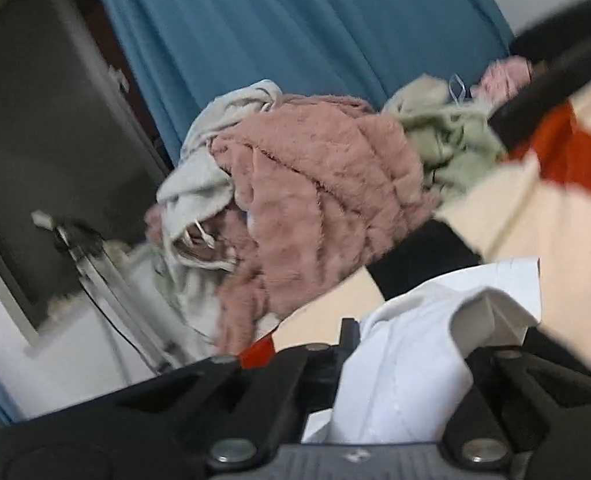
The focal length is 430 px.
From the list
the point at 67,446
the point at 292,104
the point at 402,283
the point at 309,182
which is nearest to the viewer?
the point at 67,446

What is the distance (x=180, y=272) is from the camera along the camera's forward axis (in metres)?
1.098

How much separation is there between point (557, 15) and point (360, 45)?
725mm

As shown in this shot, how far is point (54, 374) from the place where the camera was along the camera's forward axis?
1.575 metres

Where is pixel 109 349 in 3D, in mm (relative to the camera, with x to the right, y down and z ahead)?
(-757, 438, 1580)

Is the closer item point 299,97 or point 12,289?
point 299,97

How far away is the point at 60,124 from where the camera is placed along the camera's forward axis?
62.38 inches

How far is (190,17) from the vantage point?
55.51 inches

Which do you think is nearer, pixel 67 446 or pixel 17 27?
pixel 67 446

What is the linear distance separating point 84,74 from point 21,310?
1.033 m

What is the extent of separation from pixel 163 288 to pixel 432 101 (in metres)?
1.050

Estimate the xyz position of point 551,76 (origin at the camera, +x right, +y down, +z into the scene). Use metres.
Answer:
(0.562, -0.370, 0.788)

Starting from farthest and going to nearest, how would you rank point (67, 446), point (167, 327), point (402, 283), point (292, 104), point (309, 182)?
1. point (167, 327)
2. point (292, 104)
3. point (309, 182)
4. point (402, 283)
5. point (67, 446)

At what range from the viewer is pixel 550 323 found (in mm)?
222

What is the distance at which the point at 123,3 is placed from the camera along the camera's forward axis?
4.416 ft

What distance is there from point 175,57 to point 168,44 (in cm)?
5.9

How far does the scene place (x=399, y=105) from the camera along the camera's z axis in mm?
1291

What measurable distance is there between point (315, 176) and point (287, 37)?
31.35 inches

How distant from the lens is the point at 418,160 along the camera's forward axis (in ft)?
3.172

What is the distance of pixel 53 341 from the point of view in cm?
156.6

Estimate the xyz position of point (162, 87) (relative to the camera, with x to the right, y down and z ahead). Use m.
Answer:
(-0.482, -0.524, 1.402)

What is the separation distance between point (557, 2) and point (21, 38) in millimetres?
2225

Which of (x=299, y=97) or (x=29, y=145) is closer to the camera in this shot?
(x=299, y=97)
